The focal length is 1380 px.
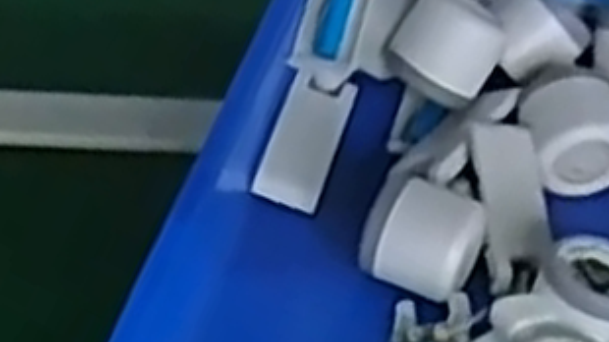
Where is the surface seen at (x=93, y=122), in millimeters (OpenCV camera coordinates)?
(-128, -29, 840)

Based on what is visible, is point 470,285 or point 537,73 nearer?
point 470,285

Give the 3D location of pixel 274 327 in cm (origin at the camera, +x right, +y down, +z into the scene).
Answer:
(-1.6, 8.3, 73.6)

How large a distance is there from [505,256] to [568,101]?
117 millimetres

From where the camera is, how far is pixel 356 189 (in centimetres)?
80.7

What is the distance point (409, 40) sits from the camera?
32.03 inches

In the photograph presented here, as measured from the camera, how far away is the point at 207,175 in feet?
2.342

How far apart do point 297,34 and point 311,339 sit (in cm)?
19.8

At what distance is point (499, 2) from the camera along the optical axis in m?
0.840

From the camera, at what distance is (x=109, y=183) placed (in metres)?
0.826

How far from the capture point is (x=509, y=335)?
68.3cm

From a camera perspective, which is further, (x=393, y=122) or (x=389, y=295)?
(x=393, y=122)

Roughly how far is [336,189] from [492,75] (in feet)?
0.375

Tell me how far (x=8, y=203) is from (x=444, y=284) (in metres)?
0.269

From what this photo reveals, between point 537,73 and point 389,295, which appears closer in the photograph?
point 389,295

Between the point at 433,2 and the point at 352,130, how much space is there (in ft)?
0.292

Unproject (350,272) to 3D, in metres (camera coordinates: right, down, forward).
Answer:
(0.025, 0.056, 0.762)

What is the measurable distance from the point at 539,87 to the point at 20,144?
1.010 ft

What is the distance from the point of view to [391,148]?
817 mm

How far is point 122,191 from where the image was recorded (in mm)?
828

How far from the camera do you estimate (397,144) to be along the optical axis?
0.815 meters
